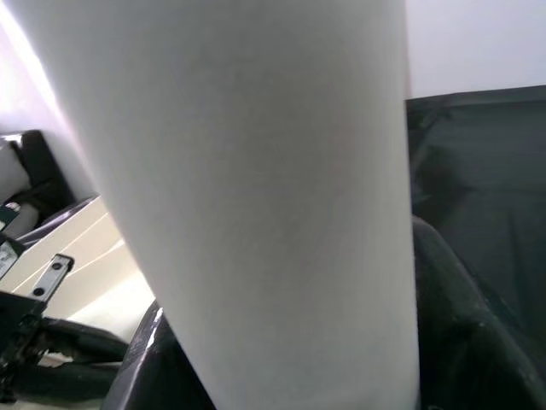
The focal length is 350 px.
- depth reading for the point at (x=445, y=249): 7.0 centimeters
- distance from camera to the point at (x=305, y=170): 5.2 centimeters
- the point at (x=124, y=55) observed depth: 4.6 centimeters
